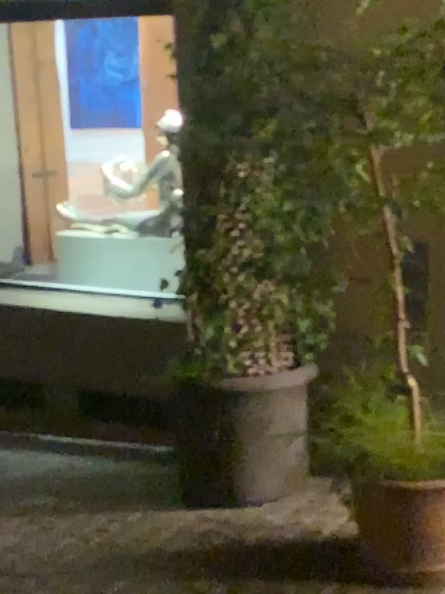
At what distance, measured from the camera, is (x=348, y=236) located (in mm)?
3589

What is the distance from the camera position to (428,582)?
3.51 m

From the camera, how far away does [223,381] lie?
427 centimetres

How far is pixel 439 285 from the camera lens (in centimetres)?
441

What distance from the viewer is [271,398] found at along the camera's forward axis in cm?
417

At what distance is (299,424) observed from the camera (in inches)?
162

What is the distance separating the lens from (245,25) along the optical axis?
4.01m

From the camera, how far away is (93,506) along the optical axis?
4410mm
